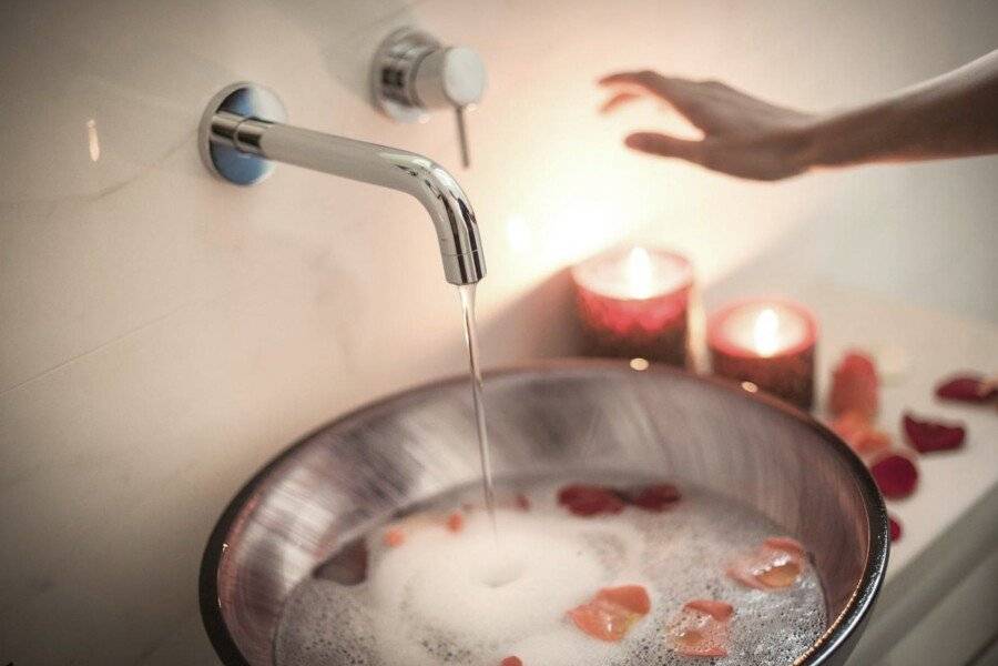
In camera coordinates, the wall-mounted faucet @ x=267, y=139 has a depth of 34.9 inches.
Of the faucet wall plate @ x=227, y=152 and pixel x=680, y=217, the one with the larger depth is pixel x=680, y=217.
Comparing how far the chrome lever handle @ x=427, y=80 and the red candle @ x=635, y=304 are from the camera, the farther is the red candle.
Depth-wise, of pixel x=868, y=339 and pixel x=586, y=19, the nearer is pixel x=586, y=19.
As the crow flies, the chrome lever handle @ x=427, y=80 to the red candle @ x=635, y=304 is 9.7 inches.
